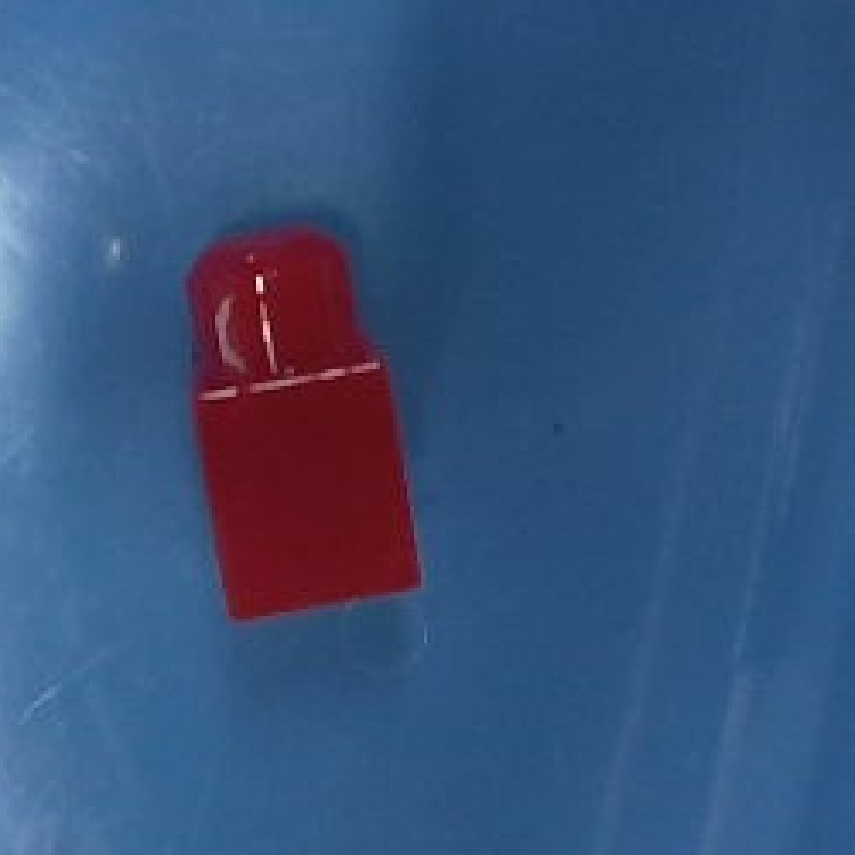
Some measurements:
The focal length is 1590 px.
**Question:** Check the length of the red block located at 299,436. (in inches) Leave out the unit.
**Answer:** 2.4

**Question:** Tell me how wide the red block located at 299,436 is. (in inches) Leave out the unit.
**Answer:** 1.2

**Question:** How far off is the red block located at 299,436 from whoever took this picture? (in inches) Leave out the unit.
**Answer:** 9.9

